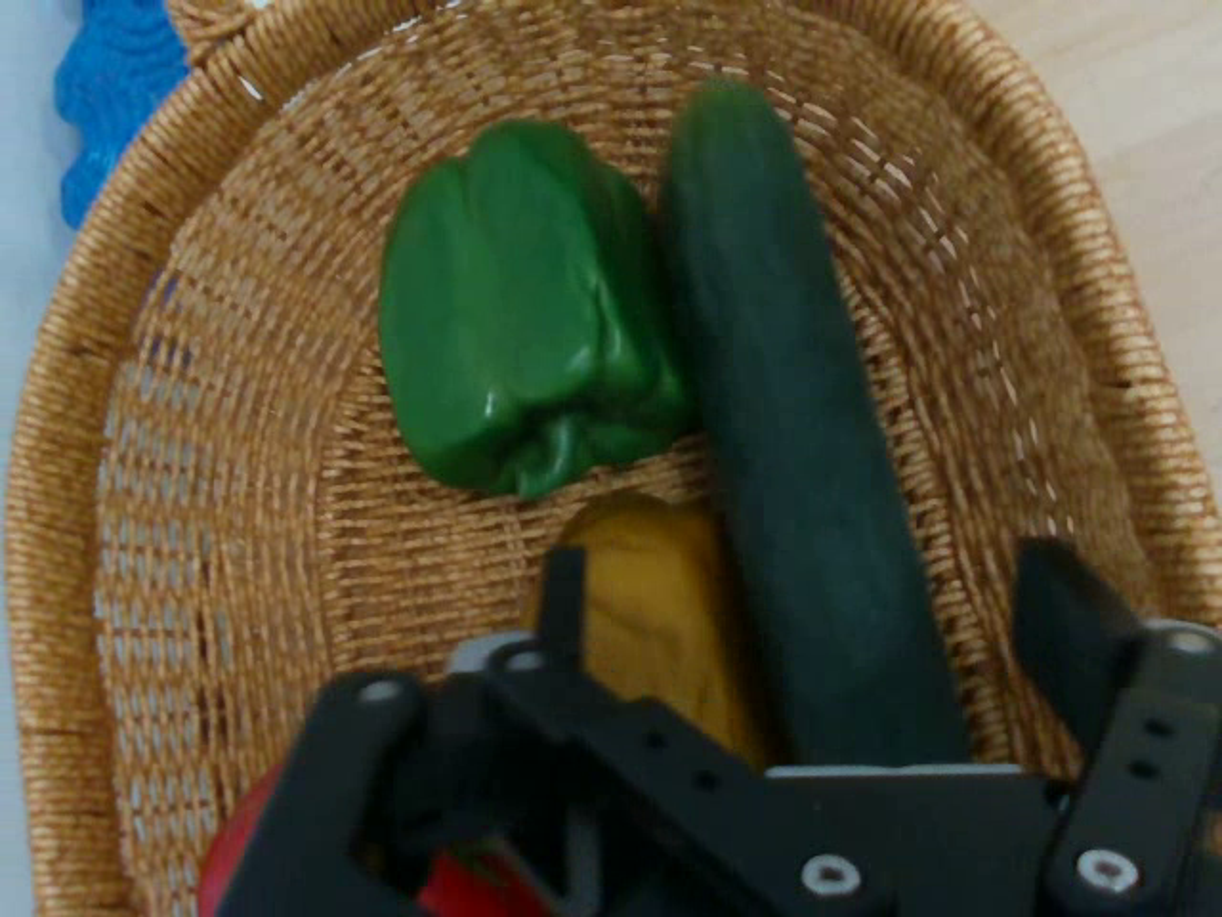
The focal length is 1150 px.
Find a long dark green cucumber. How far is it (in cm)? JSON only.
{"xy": [802, 440], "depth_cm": 23.1}
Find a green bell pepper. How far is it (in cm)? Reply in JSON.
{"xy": [520, 352], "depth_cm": 26.8}
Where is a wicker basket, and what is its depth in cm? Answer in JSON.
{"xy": [193, 480], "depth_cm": 32.2}
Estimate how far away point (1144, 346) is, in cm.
20.9
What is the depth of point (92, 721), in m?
0.289
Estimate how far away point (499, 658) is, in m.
0.141
